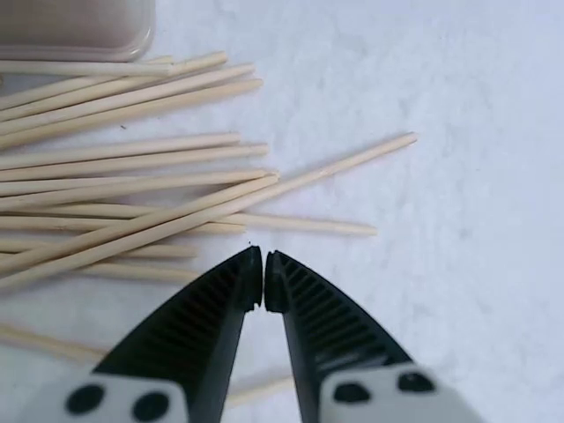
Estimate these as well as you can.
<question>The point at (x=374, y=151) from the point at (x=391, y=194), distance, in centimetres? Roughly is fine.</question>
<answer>2</answer>
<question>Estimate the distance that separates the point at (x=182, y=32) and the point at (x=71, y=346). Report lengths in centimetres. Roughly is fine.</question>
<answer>15</answer>
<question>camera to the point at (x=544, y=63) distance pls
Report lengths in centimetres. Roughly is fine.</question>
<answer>22</answer>
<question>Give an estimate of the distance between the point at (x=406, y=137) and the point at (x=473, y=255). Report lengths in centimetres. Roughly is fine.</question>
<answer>7</answer>
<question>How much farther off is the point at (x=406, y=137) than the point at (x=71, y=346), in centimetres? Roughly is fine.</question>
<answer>4</answer>
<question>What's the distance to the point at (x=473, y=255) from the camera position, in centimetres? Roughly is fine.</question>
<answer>19</answer>
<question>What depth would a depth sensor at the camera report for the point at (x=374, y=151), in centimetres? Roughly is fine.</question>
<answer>20</answer>
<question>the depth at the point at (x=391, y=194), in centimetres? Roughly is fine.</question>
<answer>19</answer>
